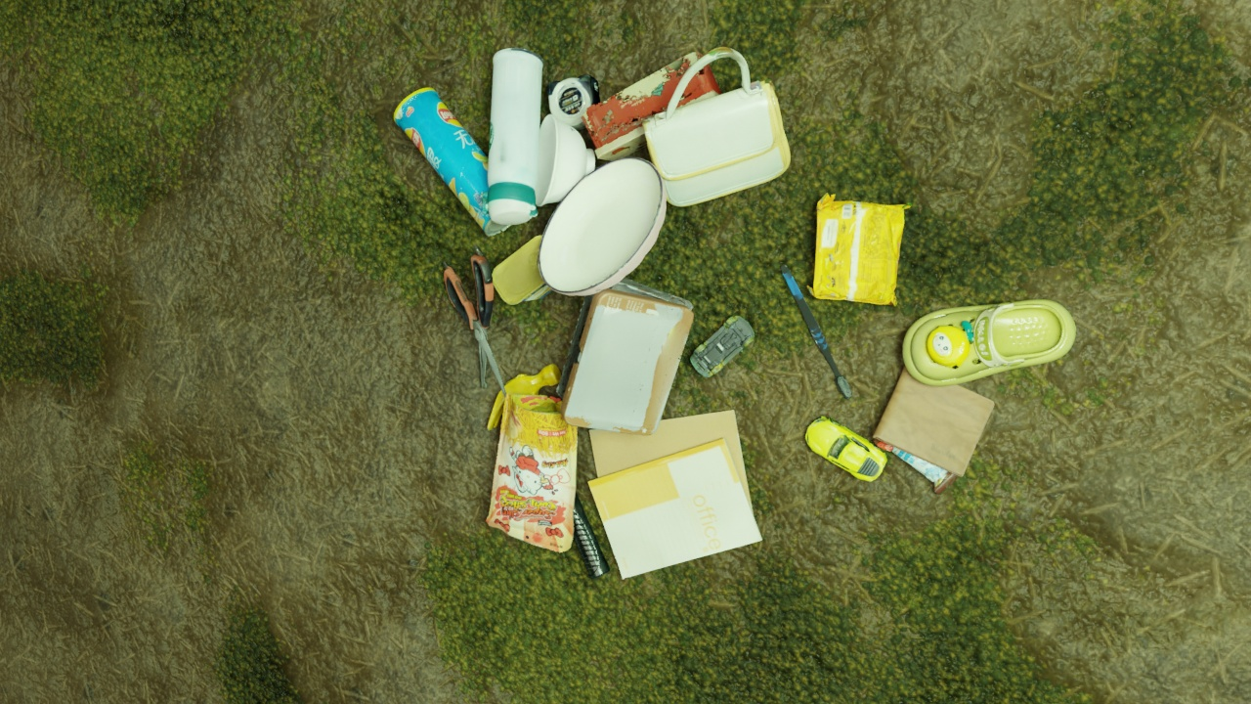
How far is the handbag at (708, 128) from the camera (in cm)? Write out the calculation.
Edges: (705, 53), (749, 188)
Actual size parallel to the image plane ≈ 16.7 cm
Apparent size = sqrt((749 - 705)^2 + (188 - 53)^2) = 142 px
Focal length ≈ 900 px
Depth = focal length * actual size / apparent size = 900 * 16.7 / 142 = 105.8 cm
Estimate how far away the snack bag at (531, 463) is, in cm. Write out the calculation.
Edges: (548, 396), (526, 542)
Actual size parallel to the image plane ≈ 20.0 cm
Apparent size = sqrt((548 - 526)^2 + (542 - 396)^2) = 148 px
Depth = focal length * actual size / apparent size = 900 * 20.0 / 148 = 121.6 cm
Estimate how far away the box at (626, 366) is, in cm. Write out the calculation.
Edges: (641, 284), (594, 429)
Actual size parallel to the image plane ≈ 19.4 cm
Apparent size = sqrt((641 - 594)^2 + (429 - 284)^2) = 152 px
Depth = focal length * actual size / apparent size = 900 * 19.4 / 152 = 114.9 cm
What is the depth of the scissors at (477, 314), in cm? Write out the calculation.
Edges: (471, 264), (504, 381)
Actual size parallel to the image plane ≈ 16.7 cm
Apparent size = sqrt((504 - 471)^2 + (381 - 264)^2) = 122 px
Depth = focal length * actual size / apparent size = 900 * 16.7 / 122 = 123.2 cm
